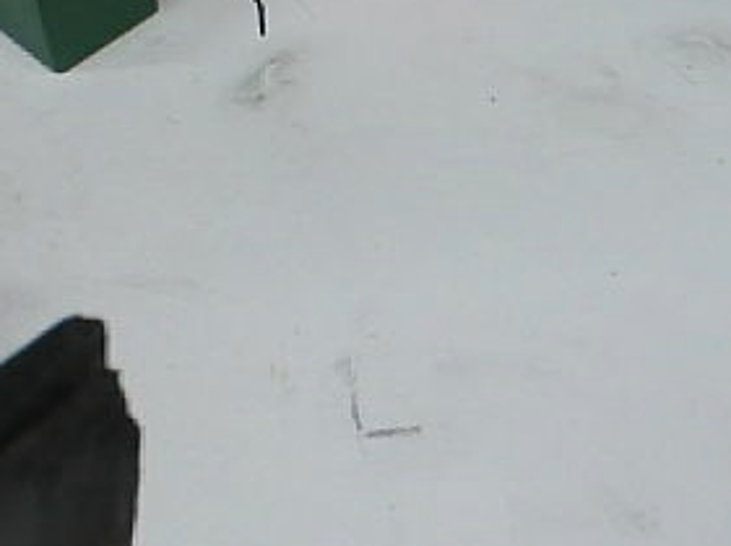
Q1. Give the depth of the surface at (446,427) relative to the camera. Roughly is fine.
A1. 399 millimeters

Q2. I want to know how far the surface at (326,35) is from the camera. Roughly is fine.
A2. 490 millimeters

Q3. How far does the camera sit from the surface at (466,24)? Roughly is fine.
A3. 494 millimeters

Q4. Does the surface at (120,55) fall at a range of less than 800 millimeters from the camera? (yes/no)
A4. yes

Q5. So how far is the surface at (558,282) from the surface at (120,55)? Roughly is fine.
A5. 186 millimeters

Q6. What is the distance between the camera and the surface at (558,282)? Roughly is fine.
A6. 428 millimeters

